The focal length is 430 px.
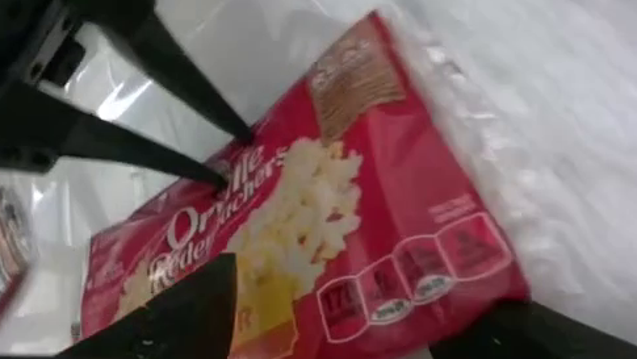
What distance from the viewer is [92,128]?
0.132 metres

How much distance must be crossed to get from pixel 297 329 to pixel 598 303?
0.215ft

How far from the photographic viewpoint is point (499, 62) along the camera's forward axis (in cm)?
11.7

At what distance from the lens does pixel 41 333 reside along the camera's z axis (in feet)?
0.698

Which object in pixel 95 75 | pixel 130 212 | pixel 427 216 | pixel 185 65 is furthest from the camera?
pixel 95 75

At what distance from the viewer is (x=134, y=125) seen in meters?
0.220

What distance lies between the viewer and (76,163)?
0.249 metres

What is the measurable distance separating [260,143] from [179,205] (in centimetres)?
4.5

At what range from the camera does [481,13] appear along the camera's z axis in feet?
0.408

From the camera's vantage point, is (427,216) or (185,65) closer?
(427,216)

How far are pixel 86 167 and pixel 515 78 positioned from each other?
227 millimetres

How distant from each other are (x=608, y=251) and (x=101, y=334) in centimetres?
9.7

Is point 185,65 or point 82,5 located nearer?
point 82,5

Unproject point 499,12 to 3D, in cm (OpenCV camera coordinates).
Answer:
(4.9, -4.5, 12.1)

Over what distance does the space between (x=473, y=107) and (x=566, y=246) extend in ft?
0.137

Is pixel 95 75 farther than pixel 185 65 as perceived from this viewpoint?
Yes

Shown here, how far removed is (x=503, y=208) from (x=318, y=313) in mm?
51

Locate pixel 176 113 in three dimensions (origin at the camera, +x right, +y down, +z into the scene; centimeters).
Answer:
(-6.9, -3.2, 20.1)

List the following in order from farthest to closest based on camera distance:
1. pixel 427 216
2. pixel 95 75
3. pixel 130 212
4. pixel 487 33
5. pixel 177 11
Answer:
pixel 95 75 → pixel 177 11 → pixel 130 212 → pixel 487 33 → pixel 427 216

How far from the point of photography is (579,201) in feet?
0.317

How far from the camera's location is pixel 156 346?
2.27 inches

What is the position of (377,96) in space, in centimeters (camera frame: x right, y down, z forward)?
(1.7, -2.4, 12.5)

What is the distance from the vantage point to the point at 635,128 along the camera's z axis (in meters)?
0.095
